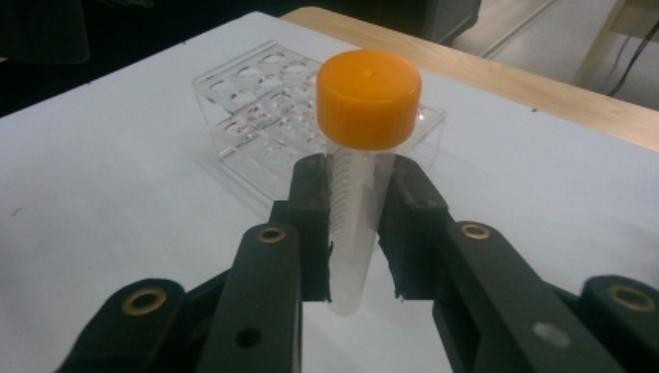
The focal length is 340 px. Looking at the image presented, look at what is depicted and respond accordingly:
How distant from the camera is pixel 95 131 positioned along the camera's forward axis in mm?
320

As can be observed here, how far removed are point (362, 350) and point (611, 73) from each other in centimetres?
191.4

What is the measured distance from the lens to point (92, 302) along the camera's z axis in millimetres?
206

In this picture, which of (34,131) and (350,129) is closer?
(350,129)

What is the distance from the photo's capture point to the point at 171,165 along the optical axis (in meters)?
0.284

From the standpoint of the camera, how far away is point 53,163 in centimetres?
29.2

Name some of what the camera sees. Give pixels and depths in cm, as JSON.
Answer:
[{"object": "orange-capped tube", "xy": [358, 163], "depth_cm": 6.7}]

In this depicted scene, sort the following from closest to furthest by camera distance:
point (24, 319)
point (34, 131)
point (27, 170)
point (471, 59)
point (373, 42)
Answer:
point (24, 319) < point (27, 170) < point (34, 131) < point (471, 59) < point (373, 42)

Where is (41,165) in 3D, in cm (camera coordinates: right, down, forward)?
(-25.0, -1.8, 29.1)

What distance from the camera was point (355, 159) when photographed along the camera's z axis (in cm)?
6.6

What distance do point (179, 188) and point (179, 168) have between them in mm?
24

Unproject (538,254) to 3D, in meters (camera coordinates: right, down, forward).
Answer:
(0.133, 0.043, 0.213)

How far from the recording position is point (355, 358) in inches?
7.01

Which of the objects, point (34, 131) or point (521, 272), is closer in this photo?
point (521, 272)

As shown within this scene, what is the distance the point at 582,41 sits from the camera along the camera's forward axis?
6.003ft

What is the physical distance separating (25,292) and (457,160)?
314mm

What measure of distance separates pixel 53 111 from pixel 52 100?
0.024 metres

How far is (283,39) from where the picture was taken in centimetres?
43.0
